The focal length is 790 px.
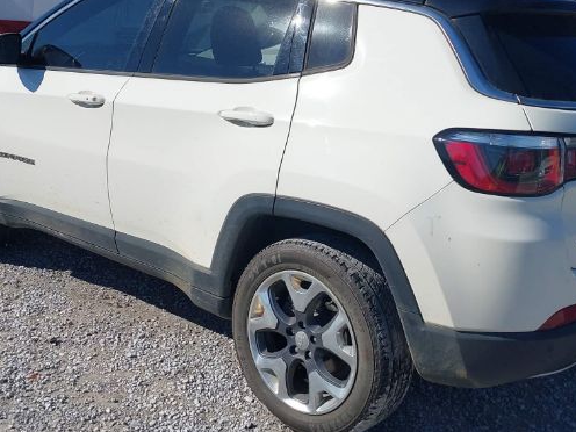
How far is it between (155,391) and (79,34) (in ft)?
6.46

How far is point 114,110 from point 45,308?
1.28 m

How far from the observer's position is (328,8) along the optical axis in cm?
319

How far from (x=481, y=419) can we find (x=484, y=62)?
5.27ft

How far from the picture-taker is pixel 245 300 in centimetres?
335

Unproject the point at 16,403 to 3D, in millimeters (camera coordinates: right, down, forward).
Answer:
(-1152, 795, 3392)

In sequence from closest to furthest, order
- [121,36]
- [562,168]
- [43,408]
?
1. [562,168]
2. [43,408]
3. [121,36]

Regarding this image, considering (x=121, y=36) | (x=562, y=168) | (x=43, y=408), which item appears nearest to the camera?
(x=562, y=168)

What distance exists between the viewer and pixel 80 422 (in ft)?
10.8

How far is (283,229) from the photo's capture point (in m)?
3.32

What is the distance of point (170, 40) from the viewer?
12.3ft

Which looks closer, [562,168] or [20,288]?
[562,168]

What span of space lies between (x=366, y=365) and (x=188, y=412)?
881 millimetres

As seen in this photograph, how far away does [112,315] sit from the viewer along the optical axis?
14.2 feet

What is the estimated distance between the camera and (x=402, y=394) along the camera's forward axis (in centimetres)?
308

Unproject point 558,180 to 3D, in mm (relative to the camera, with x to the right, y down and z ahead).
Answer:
(913, -121, 2677)

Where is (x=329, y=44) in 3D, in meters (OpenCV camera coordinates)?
(0.17, -0.69, 3.14)

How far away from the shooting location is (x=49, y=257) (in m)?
5.16

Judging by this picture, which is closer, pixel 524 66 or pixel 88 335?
pixel 524 66

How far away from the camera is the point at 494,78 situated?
109 inches

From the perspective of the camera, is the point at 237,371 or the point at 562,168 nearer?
the point at 562,168

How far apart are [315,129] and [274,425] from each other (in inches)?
49.9

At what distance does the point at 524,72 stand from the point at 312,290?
3.76ft
